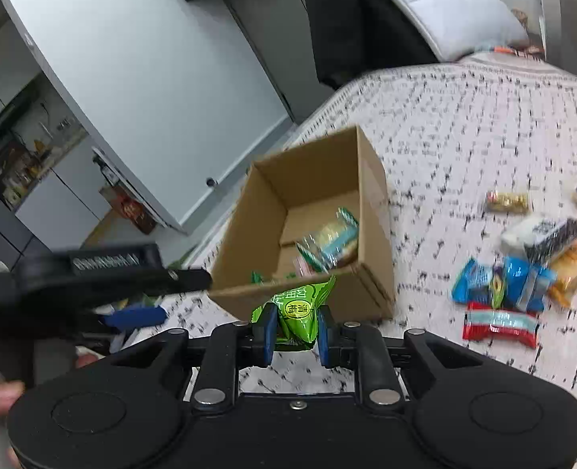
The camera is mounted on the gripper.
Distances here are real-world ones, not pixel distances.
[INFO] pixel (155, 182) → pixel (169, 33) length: 72.3 cm.
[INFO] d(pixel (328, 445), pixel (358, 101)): 60.9 cm.
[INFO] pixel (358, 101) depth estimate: 55.2 cm.
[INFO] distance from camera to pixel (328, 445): 4.3 cm.
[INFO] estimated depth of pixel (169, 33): 108.1 cm.
